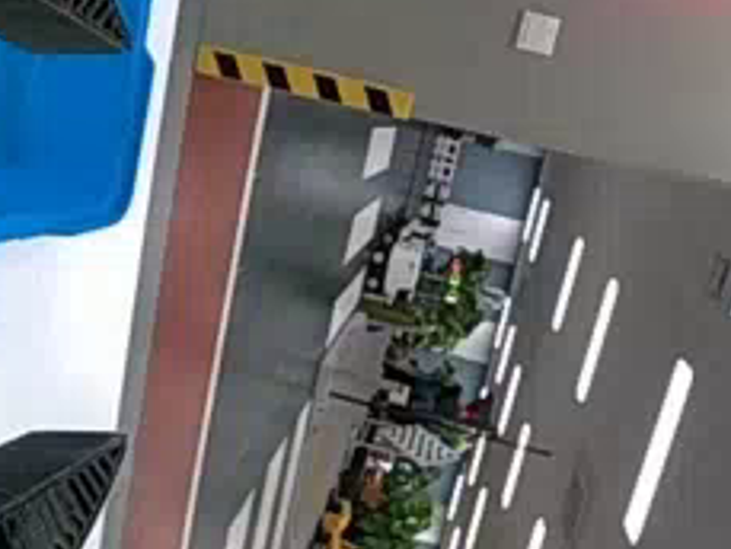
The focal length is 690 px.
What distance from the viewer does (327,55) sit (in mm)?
2380

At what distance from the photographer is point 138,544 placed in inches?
130.49

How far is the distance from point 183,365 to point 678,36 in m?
2.532

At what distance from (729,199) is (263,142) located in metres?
2.954

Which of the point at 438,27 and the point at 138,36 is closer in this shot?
the point at 138,36

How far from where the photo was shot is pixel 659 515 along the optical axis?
4.385m

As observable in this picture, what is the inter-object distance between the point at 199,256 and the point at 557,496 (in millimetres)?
5281

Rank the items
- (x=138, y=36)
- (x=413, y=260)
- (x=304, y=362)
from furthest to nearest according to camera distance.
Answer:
(x=413, y=260)
(x=304, y=362)
(x=138, y=36)

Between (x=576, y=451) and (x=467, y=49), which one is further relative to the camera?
(x=576, y=451)

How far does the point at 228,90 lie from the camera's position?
3038 millimetres

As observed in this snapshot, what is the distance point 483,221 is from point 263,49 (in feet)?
38.874

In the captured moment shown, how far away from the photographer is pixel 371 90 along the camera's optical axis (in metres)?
2.379

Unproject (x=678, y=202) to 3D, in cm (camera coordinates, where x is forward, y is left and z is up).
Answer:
(540.8, -248.4, 57.4)

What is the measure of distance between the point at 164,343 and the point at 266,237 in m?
1.265

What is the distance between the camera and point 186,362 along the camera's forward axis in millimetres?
3381

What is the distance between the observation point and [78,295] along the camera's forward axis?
1.998ft

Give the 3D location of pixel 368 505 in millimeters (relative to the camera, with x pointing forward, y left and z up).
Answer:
(11639, -55, -3836)

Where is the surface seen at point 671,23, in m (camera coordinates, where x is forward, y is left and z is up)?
(2.180, -0.995, 0.816)

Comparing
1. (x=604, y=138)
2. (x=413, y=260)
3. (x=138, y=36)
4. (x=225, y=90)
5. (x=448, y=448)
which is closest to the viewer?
(x=138, y=36)

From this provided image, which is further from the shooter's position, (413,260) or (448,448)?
(448,448)

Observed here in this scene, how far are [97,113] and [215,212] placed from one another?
2857 millimetres

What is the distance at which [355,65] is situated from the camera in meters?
2.370

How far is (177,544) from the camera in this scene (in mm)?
3911
